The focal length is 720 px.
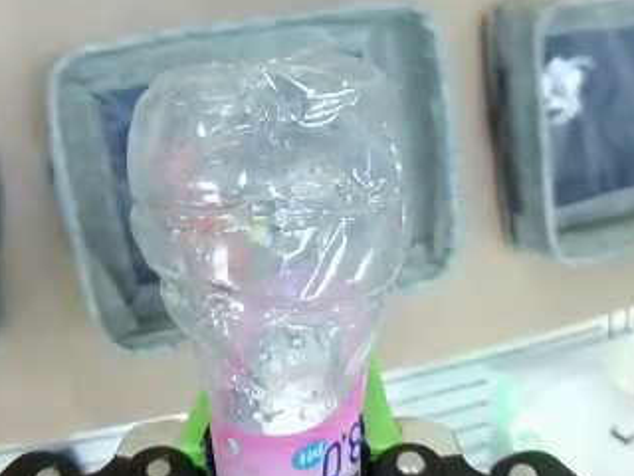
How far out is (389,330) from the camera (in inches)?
25.20

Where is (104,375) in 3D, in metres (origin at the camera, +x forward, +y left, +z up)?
(0.576, 0.176, -0.117)

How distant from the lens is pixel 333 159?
0.330ft

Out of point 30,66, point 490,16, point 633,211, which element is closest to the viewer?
point 30,66

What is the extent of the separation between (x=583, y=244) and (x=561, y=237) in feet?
0.09

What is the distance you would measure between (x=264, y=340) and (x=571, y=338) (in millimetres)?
853

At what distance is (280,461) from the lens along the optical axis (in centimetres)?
11.0

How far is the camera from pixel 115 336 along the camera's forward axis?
49.6cm

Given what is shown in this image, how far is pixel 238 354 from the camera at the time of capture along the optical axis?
104mm

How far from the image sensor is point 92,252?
0.51 metres

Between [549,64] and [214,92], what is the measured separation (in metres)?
0.56

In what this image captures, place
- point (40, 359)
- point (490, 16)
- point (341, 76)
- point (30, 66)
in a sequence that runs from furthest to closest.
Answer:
1. point (490, 16)
2. point (40, 359)
3. point (30, 66)
4. point (341, 76)

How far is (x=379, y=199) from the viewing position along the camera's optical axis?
0.340 feet

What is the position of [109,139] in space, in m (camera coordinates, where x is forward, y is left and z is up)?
(0.528, 0.157, 0.074)

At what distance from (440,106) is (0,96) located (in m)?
0.34

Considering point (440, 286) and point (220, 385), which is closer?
point (220, 385)

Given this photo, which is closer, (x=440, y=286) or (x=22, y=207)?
(x=22, y=207)

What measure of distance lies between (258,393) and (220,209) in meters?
0.03

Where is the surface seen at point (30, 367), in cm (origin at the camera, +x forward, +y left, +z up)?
(55.7, 23.5, -11.0)

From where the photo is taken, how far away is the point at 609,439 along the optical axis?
735 millimetres

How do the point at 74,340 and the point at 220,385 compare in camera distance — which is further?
the point at 74,340

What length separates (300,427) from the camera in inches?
4.25
